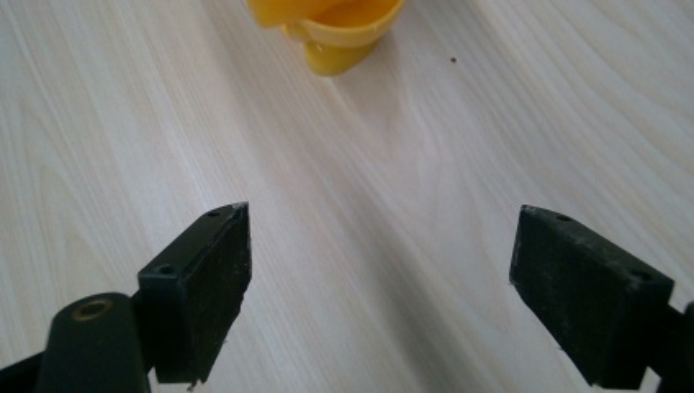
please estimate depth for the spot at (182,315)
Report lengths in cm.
6.5
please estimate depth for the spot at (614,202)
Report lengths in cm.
16.4
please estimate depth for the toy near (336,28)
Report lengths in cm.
13.3
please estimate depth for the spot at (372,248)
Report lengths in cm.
17.0
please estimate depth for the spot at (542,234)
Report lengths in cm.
8.4
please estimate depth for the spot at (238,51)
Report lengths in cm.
19.7
